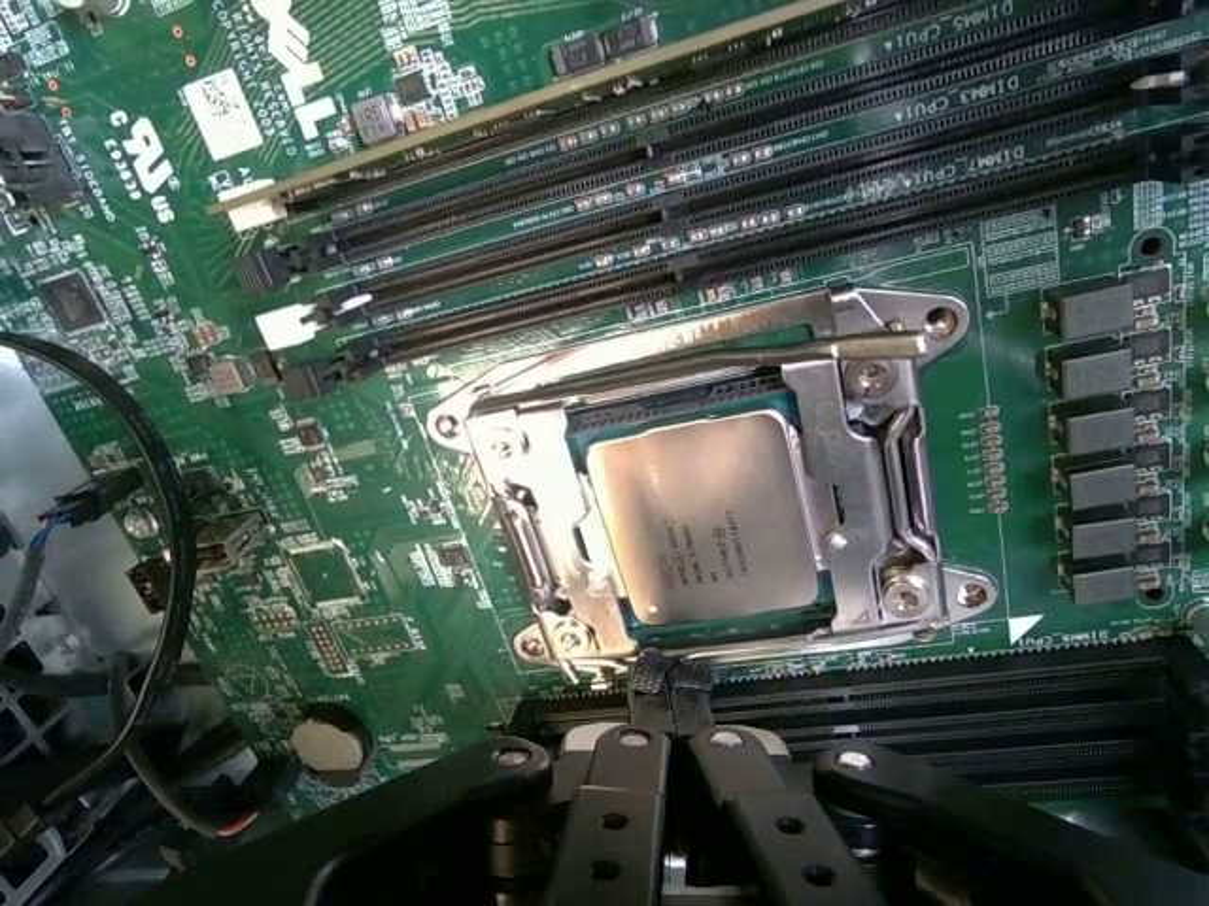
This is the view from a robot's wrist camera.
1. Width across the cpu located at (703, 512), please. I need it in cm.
4.0
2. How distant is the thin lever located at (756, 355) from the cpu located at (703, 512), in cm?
3.1
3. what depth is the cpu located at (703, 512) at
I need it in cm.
14.0
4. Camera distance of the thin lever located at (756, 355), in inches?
5.1
